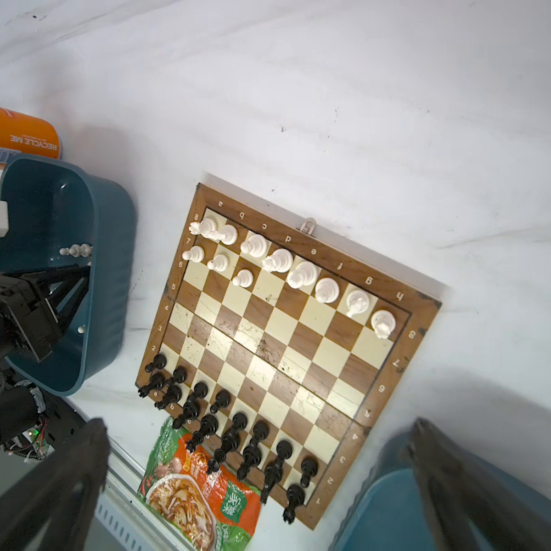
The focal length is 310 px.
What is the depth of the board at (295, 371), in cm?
30.0
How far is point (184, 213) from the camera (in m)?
0.339
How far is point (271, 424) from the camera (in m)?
0.303
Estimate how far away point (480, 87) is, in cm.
22.7
